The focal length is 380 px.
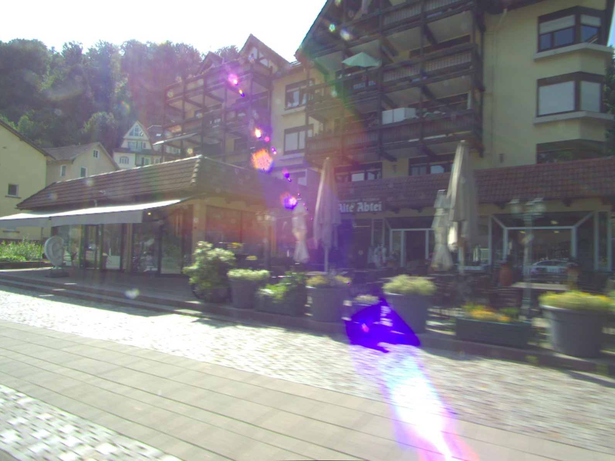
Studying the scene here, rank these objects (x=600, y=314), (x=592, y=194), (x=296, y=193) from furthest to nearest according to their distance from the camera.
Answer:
(x=296, y=193)
(x=592, y=194)
(x=600, y=314)

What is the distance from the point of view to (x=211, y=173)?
1391 cm

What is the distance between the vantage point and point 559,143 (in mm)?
15465

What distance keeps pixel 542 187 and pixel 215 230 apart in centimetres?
1233

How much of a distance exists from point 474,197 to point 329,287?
5.35m

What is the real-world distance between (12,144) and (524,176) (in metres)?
51.1

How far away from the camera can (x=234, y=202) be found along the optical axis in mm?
15883

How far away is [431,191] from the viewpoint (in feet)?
50.3

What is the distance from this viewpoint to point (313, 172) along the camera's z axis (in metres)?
20.9

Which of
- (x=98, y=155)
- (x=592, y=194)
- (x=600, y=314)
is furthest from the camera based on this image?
(x=98, y=155)

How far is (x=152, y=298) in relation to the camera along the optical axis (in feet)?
31.9

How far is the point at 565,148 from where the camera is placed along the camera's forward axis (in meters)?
15.3

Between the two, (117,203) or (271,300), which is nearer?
(271,300)

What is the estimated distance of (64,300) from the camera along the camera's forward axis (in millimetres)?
10752

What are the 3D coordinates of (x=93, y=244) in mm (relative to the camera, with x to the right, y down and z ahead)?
(-11795, 753, 21337)

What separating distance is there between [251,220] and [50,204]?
31.6 ft

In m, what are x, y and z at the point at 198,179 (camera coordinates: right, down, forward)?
(-3.62, -1.63, 12.81)

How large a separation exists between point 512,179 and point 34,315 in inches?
593

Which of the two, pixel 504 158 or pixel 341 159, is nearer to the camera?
pixel 504 158

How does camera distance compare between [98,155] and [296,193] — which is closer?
[296,193]

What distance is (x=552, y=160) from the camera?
51.1ft

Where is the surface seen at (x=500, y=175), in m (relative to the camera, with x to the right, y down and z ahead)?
(7.43, -2.03, 14.26)

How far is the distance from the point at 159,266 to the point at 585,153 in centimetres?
1907
